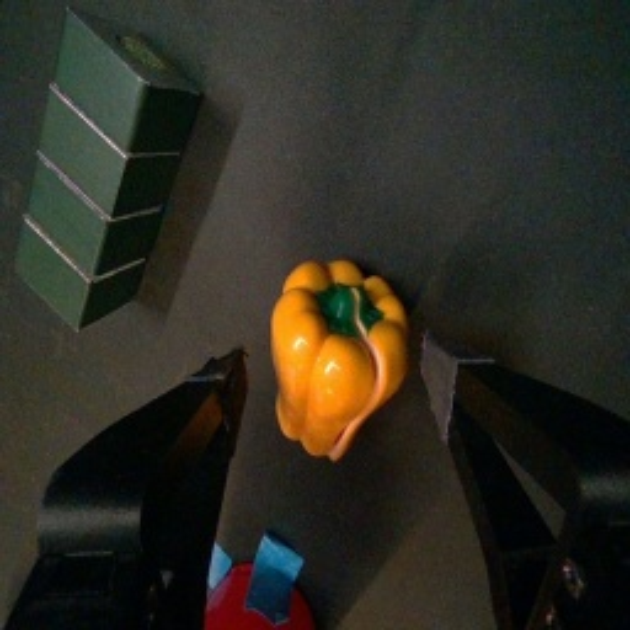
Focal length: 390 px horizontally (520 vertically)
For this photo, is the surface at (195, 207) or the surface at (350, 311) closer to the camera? the surface at (350, 311)
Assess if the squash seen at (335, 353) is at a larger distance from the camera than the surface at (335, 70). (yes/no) no
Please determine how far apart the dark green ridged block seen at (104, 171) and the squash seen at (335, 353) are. 9.6 cm
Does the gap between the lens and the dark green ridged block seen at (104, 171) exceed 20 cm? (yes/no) no
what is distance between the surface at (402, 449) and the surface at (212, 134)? 13.4 cm
